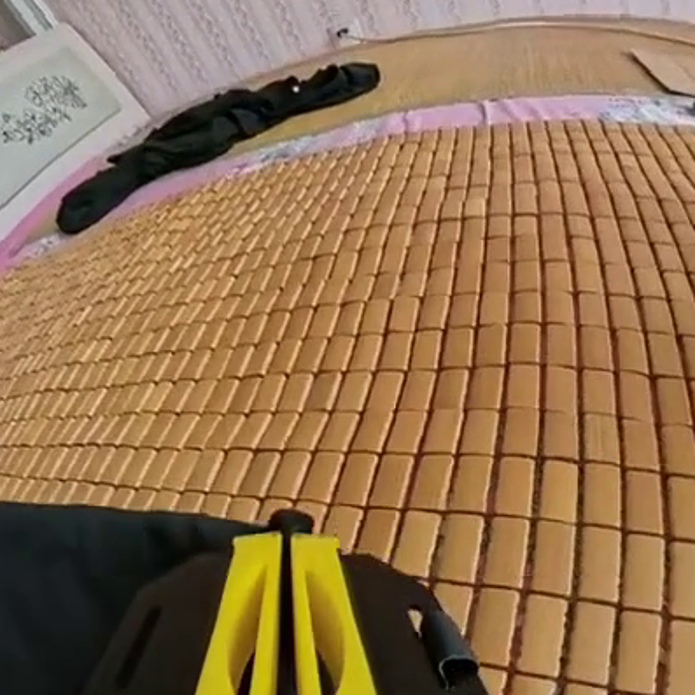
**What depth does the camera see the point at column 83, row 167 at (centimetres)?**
149 cm

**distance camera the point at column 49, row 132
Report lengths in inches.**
57 in

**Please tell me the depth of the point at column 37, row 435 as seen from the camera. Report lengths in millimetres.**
460 mm

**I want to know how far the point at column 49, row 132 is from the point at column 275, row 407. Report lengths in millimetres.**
1621 mm

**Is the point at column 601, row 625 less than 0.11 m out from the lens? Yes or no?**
no

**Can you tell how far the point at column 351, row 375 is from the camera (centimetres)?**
37 cm

